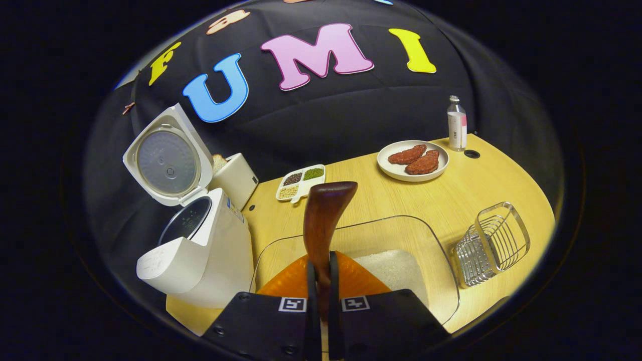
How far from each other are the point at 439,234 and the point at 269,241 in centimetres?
34.2

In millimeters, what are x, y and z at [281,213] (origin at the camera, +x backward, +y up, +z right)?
(-410, -90, -109)

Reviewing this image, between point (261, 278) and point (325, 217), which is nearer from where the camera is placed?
point (325, 217)

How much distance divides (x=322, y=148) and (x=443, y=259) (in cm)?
56.1

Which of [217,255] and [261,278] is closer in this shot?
[217,255]

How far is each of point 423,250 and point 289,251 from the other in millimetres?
241

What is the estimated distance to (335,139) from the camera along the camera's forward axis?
1.926ft

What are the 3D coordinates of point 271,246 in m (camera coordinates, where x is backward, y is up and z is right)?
(-0.315, -0.157, -0.113)

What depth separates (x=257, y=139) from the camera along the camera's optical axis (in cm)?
59.0

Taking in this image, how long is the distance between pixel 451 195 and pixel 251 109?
68.7cm

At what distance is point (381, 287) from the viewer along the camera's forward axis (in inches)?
3.08

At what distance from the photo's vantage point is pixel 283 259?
0.886 feet

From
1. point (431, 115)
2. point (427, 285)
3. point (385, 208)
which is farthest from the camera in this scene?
point (431, 115)

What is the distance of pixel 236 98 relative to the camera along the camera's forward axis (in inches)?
18.67

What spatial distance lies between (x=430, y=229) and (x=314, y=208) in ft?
0.759

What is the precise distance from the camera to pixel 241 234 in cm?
27.4

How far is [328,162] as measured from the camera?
64.8 cm

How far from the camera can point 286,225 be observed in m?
0.362

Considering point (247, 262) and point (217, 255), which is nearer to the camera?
point (217, 255)

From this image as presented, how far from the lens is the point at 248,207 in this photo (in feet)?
1.634

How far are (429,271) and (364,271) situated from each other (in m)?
0.144

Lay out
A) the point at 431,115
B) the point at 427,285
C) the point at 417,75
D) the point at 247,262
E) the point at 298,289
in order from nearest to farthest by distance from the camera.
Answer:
the point at 298,289
the point at 427,285
the point at 247,262
the point at 417,75
the point at 431,115

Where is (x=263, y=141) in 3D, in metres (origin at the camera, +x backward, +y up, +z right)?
(-0.594, 0.191, -0.237)
